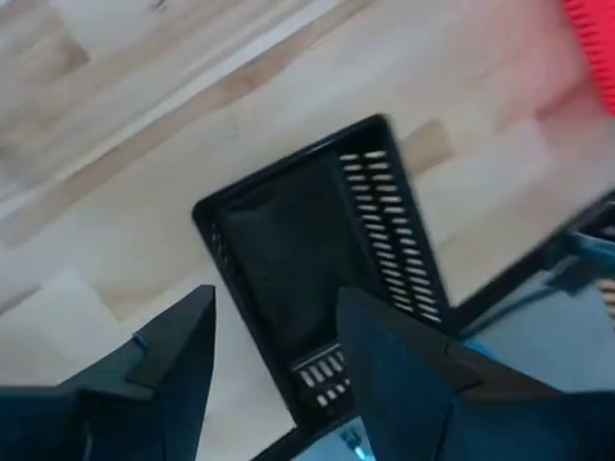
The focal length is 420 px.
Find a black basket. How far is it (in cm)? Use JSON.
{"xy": [310, 228], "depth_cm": 27.2}
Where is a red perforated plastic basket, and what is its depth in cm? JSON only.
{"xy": [611, 21], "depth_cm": 26.1}
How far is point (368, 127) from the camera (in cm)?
22.6
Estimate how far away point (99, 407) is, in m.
0.037
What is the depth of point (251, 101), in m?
0.251
